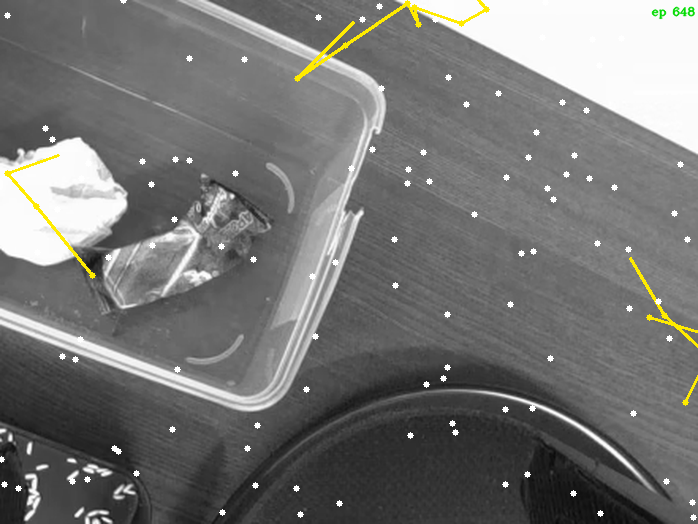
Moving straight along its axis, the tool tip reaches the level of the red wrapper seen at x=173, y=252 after 19.8cm.
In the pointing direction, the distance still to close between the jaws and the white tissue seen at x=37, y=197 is 21.1cm.
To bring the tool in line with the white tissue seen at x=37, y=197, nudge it left.
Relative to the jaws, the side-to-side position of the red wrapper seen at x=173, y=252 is 6.0cm to the left.
